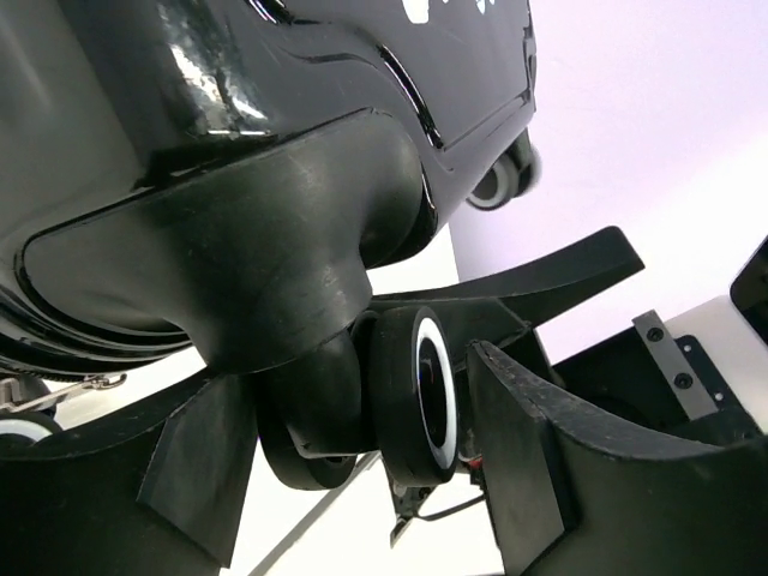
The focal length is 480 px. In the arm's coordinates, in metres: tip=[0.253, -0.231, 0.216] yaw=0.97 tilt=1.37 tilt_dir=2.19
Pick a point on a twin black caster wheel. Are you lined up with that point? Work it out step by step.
Twin black caster wheel: pixel (409, 419)
Where the gripper would land if lowered vertically: (363, 337)
Error right in the image ~ -0.013 m, after correcting for the viewing angle (in raw pixels, the point is right of the landing spot)
Error up in the image ~ -0.025 m
Image right, in the arm's axes = (cos(yaw), sin(yaw)) = (cos(0.97), sin(0.97)) = (0.565, 0.825)
Image up, in the arm's axes = (-sin(yaw), cos(yaw)) = (-0.825, 0.565)
Move = error right * image right + error up * image up = -0.013 * (0.565, 0.825) + (-0.025) * (-0.825, 0.565) = (0.013, -0.025) m
Goal = tip + move = (0.253, -0.231) + (0.013, -0.025) = (0.266, -0.256) m
Distance to move = sqrt(0.013**2 + (-0.025)**2) = 0.028 m
Lined up (within 0.02 m)? 0.028 >= 0.02, so no
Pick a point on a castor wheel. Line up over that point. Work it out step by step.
Castor wheel: pixel (412, 390)
Where the gripper would land if lowered vertically: (363, 337)
Error right in the image ~ -0.014 m, after correcting for the viewing angle (in raw pixels, the point is right of the landing spot)
Error up in the image ~ -0.018 m
Image right, in the arm's axes = (cos(yaw), sin(yaw)) = (cos(0.97), sin(0.97)) = (0.565, 0.825)
Image up, in the arm's axes = (-sin(yaw), cos(yaw)) = (-0.825, 0.565)
Move = error right * image right + error up * image up = -0.014 * (0.565, 0.825) + (-0.018) * (-0.825, 0.565) = (0.007, -0.022) m
Goal = tip + move = (0.253, -0.231) + (0.007, -0.022) = (0.260, -0.253) m
Distance to move = sqrt(0.007**2 + (-0.022)**2) = 0.023 m
Already lined up (within 0.02 m)? 0.023 >= 0.02, so no
